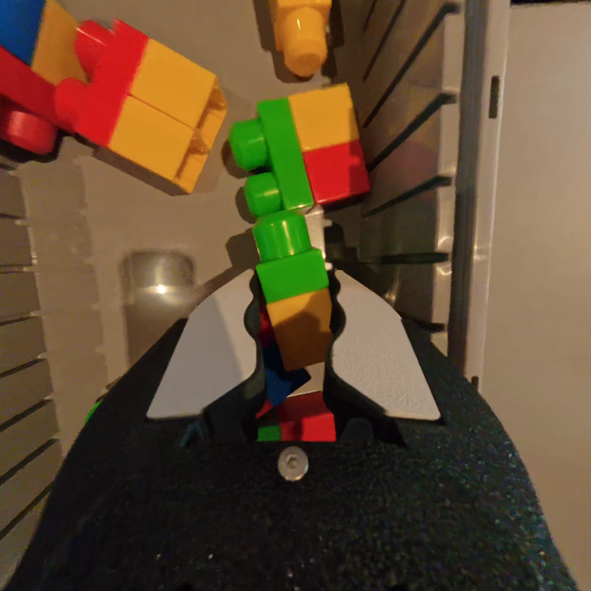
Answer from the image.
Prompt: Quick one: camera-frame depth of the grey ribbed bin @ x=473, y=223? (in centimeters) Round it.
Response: The depth is 10 cm.

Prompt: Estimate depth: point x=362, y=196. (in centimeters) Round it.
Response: It's about 18 cm away.

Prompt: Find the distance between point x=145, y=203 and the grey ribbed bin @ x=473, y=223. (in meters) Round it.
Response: Around 0.20 m.

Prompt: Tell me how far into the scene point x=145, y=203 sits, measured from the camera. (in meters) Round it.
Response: Depth: 0.18 m.

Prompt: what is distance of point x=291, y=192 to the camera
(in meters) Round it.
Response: It's 0.15 m away.

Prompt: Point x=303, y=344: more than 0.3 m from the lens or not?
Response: No

